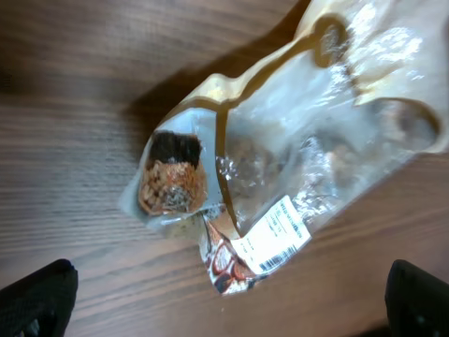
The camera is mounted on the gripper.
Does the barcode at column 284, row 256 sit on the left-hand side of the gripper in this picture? No
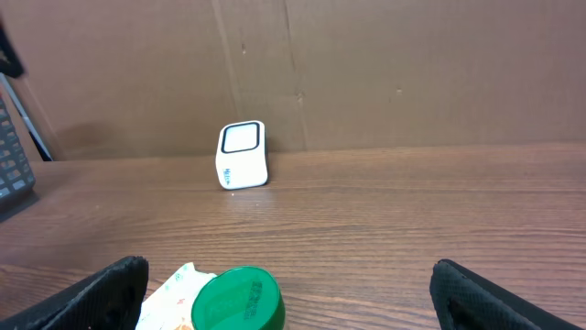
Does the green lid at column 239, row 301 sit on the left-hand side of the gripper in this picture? Yes
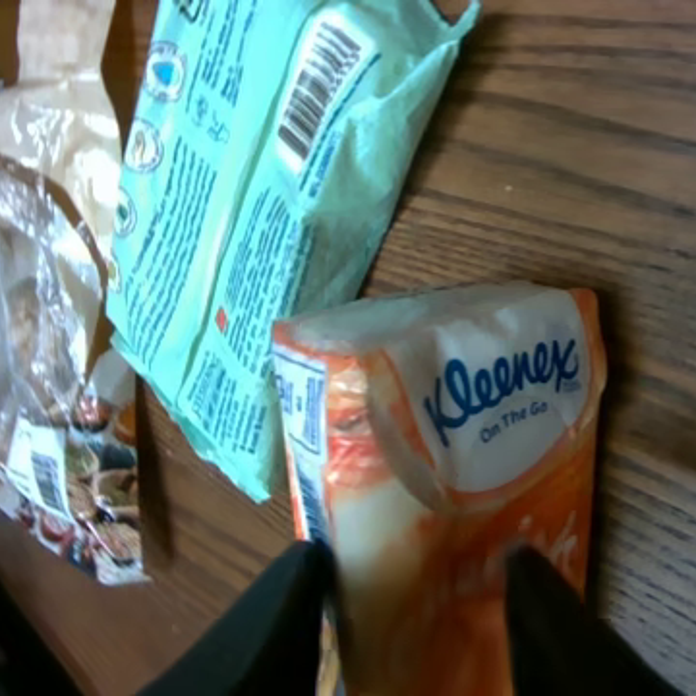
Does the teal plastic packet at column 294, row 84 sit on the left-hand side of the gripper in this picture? Yes
